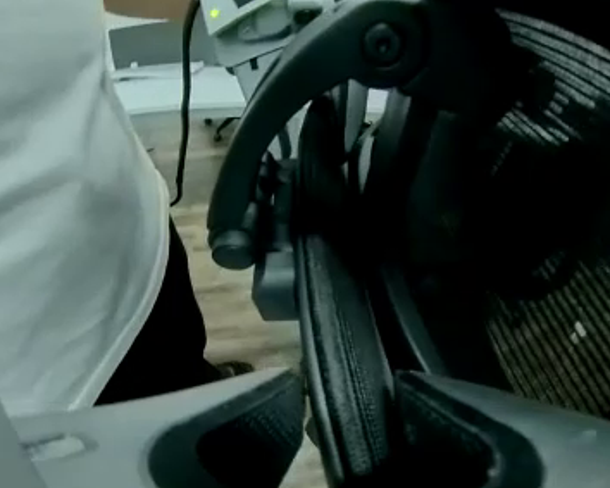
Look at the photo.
1. How far away from the viewer does the spot at pixel <238, 97> sit?
around 1.030 metres
2. Give the 3D distance separating the spot at pixel <207, 83> and the spot at pixel <264, 37>.
around 1.223 metres
3. Is the spot at pixel <264, 37> nearer the camera than the spot at pixel <280, 362>, or is it the reverse?
the spot at pixel <264, 37>
4. Along the viewing direction, how far away is the spot at pixel <207, 83>?
around 1.132 metres
5. How far from the spot at pixel <280, 362> is the spot at pixel <238, 97>?
around 1.261 metres
